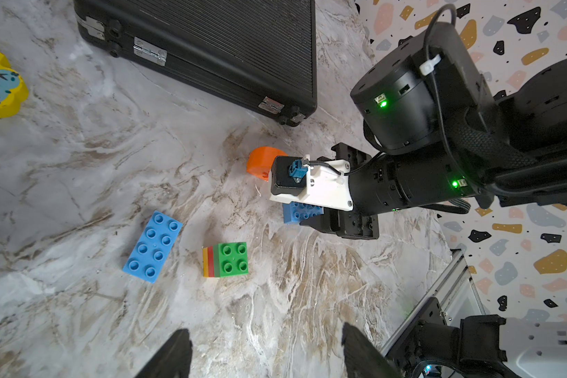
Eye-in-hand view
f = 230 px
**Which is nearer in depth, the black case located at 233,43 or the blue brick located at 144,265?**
It's the blue brick.

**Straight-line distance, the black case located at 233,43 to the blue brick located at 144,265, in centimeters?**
Around 26.6 cm, point to point.

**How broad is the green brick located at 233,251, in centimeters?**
That'd be about 3.3 cm.

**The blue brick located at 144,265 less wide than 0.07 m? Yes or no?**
yes

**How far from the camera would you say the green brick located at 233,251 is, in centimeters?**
I'd estimate 23.9 cm.

